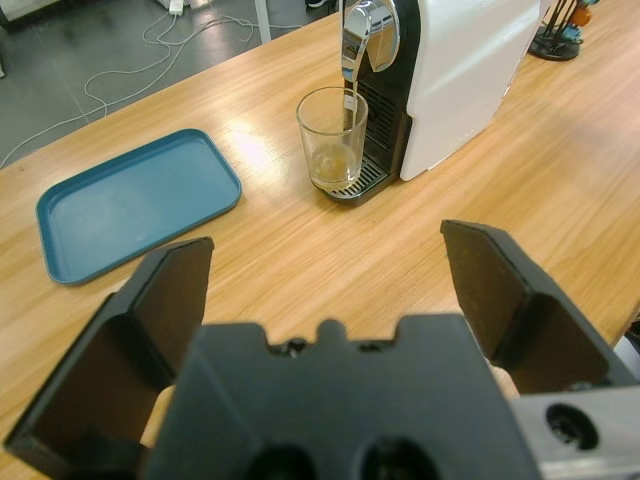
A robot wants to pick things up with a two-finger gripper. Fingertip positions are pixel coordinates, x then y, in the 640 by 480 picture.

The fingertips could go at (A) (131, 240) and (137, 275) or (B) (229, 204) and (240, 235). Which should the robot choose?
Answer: A

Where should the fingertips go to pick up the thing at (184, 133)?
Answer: [[124, 150], [125, 175]]

